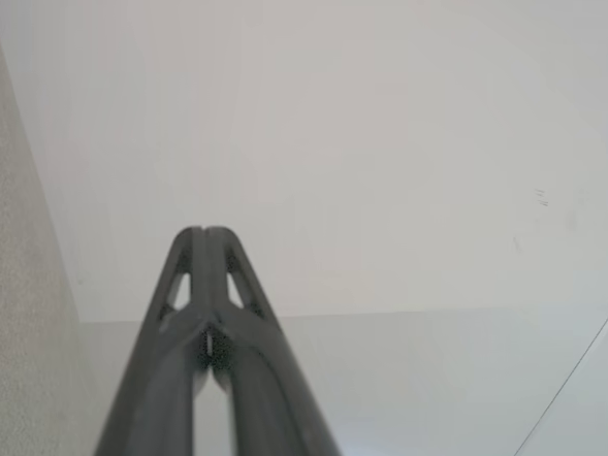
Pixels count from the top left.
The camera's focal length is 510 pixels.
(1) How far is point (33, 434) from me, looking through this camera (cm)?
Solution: 39.5
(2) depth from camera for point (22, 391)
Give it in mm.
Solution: 363
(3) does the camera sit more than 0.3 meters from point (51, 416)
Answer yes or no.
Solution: Yes
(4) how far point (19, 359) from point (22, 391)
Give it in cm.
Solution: 2.6
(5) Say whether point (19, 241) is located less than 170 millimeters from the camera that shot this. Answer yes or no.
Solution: No
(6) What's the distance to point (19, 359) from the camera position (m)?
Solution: 0.357
